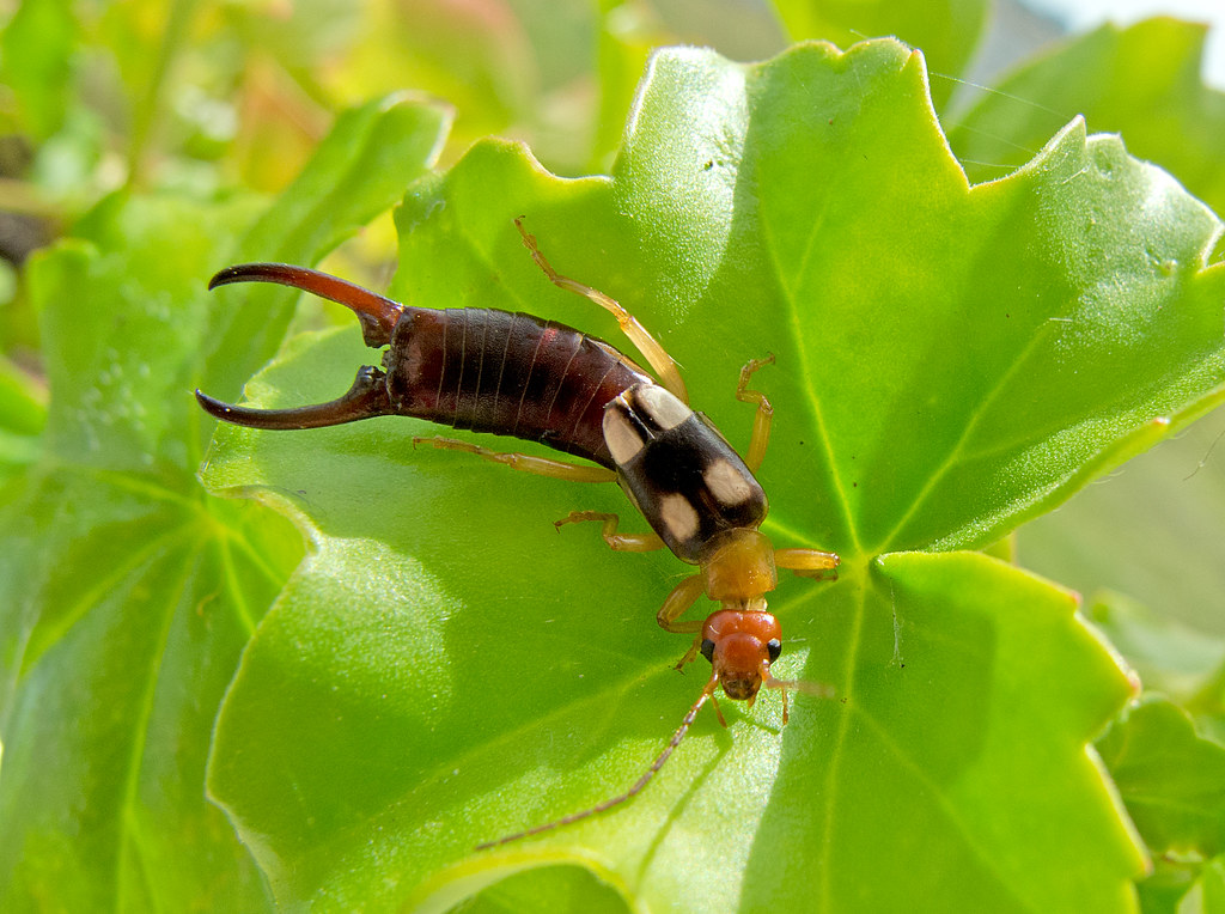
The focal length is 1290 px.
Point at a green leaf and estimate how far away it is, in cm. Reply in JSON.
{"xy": [859, 468], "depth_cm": 3.6}
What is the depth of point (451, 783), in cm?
3.1
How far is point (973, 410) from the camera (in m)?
0.035
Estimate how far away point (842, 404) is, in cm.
3.6
